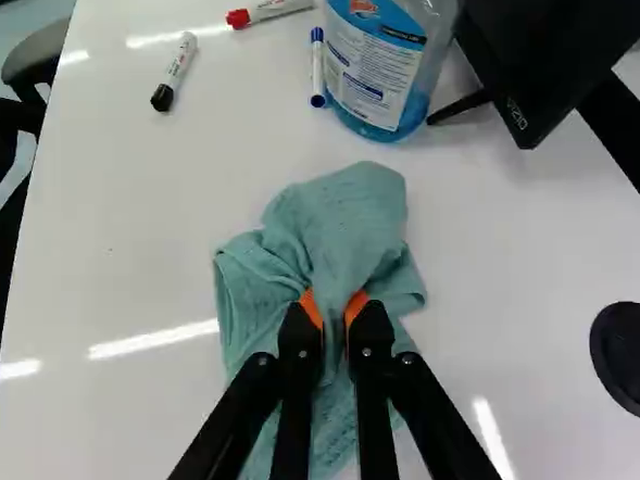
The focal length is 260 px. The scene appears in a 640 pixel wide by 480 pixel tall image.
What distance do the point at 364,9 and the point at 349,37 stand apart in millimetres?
25

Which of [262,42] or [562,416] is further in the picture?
[262,42]

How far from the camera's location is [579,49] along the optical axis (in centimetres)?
15.5

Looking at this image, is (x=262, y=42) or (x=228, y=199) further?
(x=262, y=42)

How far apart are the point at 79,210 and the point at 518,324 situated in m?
0.388

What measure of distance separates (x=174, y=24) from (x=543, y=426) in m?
0.569

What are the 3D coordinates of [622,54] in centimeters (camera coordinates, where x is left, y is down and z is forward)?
(-17.6, -10.8, 13.8)

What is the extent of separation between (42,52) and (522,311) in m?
0.735

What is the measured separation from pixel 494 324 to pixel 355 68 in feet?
0.780

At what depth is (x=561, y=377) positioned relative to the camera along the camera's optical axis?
17.8 centimetres

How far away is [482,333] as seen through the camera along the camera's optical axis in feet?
0.634

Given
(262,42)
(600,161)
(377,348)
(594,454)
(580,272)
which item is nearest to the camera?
(377,348)

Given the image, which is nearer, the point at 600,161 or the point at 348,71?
the point at 348,71

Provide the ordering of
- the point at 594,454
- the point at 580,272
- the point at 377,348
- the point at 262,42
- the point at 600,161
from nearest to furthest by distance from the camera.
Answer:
the point at 377,348, the point at 594,454, the point at 580,272, the point at 600,161, the point at 262,42

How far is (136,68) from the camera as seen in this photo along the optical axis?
0.317 metres

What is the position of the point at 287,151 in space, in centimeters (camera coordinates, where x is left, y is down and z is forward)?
(3.3, -9.0, 27.0)

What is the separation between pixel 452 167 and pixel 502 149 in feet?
0.201

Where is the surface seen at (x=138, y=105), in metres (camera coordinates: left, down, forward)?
(0.197, -0.146, 0.295)

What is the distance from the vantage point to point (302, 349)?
0.401 ft

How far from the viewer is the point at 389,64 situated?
0.660 ft

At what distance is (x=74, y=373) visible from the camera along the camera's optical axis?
187 millimetres

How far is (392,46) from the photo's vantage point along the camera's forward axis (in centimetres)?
18.9

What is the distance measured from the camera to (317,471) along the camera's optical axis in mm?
143
